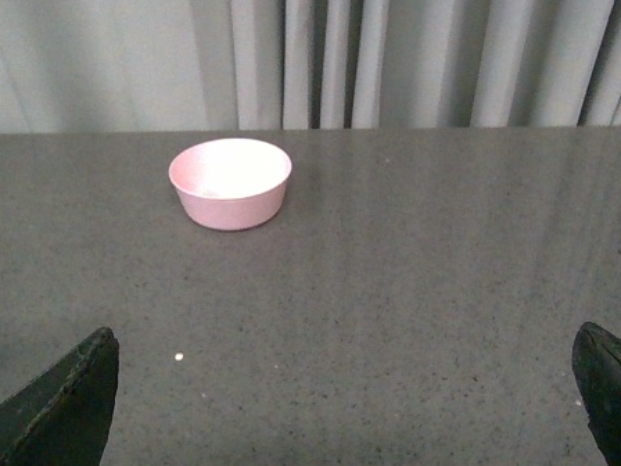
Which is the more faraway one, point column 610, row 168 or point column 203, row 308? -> point column 610, row 168
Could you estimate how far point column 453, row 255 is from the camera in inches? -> 19.6
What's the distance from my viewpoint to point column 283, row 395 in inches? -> 14.6
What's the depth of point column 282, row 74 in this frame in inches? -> 26.8
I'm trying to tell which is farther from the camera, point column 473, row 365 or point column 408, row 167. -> point column 408, row 167
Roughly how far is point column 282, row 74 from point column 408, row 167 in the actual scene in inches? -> 7.7
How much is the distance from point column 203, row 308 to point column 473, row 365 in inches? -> 8.2
